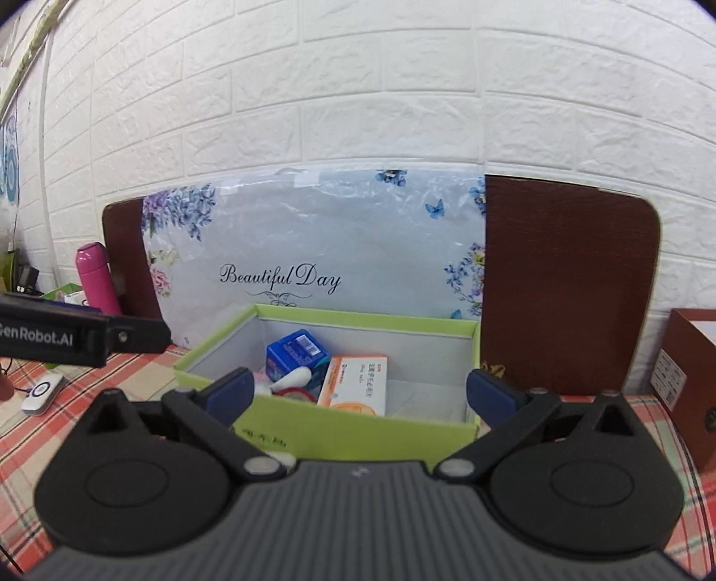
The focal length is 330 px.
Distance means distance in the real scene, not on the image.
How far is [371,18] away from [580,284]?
367mm

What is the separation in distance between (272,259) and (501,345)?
0.282 metres

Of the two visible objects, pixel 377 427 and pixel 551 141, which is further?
pixel 551 141

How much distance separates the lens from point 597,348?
30.6 centimetres

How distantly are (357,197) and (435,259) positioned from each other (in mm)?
102

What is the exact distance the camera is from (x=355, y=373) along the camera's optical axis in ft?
1.151

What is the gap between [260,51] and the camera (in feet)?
1.056

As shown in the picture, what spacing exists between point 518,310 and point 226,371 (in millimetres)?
332

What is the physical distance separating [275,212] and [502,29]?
0.332 metres

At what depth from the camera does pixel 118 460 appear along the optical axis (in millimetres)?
47

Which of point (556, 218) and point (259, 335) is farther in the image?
point (259, 335)

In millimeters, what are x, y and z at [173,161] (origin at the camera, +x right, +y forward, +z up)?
(-276, 412, 194)

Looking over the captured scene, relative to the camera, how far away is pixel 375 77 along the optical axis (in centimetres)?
30.4

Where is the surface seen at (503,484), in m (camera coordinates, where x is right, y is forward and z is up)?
(0.026, 0.049, -0.035)

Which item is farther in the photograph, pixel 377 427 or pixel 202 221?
pixel 202 221

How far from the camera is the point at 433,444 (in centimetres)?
21.1

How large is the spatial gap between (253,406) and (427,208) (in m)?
0.243

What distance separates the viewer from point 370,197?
1.081 feet

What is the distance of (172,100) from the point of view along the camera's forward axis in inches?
14.83

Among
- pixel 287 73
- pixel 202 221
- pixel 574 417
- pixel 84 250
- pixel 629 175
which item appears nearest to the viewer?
pixel 574 417

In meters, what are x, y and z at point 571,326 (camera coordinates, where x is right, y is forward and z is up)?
(0.232, 0.309, -0.038)

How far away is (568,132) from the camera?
0.265 meters

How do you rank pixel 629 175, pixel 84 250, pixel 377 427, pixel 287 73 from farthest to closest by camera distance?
pixel 84 250 > pixel 287 73 > pixel 629 175 > pixel 377 427
